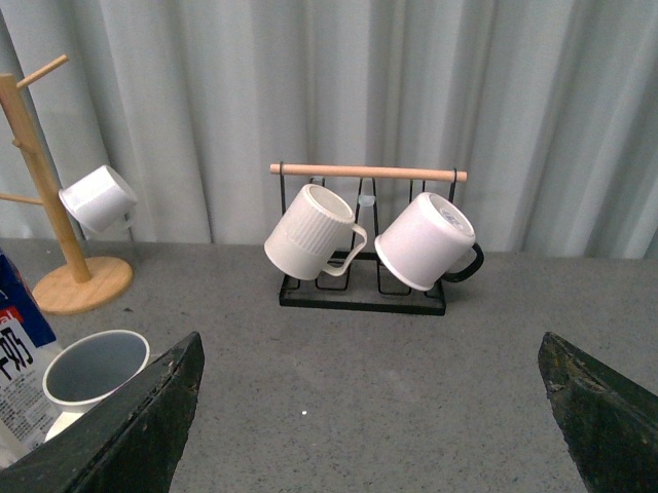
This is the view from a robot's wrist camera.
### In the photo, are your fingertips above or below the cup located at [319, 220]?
below

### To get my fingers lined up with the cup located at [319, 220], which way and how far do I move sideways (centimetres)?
left by 2.1

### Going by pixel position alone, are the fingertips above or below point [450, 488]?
above

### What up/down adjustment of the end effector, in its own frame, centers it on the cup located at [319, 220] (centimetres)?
down by 13.5

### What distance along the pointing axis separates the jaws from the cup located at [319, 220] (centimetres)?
35.0

